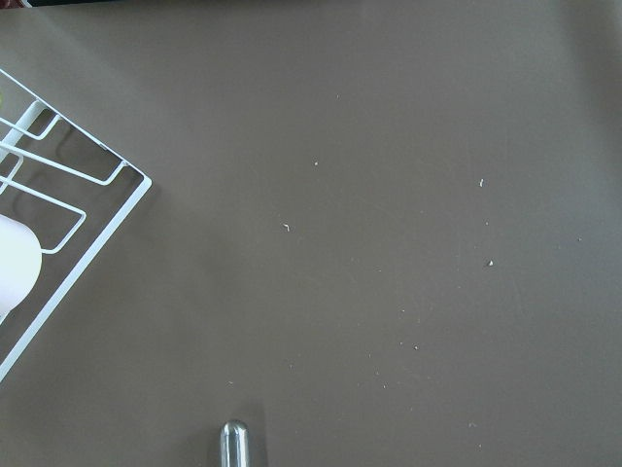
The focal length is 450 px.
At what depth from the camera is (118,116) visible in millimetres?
418

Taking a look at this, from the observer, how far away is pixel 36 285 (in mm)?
390

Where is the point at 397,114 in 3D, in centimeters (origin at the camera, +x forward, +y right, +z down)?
(41.3, 7.9, -11.1)

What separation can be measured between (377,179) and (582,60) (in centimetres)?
22.4

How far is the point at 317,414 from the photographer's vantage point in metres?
0.369

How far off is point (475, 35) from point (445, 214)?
17.6 centimetres

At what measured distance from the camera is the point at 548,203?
1.297ft

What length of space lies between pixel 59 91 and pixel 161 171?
0.128 m

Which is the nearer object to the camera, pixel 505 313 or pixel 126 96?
pixel 505 313

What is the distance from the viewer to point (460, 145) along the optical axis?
1.333 ft

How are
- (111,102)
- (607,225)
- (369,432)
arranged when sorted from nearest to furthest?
(369,432)
(607,225)
(111,102)

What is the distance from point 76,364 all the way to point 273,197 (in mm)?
218

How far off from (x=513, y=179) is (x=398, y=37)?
17.0 centimetres

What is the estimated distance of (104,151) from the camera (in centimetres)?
41.0

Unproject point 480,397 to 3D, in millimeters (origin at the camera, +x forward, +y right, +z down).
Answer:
(369, 138, 132)

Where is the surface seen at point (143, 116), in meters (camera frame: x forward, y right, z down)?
(0.417, -0.155, -0.111)

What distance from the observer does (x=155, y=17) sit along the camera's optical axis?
434mm

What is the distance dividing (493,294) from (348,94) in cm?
21.8

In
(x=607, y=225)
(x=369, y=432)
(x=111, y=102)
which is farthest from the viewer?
(x=111, y=102)

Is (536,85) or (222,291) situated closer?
(222,291)

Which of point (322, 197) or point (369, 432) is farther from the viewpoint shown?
point (322, 197)

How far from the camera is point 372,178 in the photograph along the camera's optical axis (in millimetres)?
403

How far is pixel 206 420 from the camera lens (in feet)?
1.215
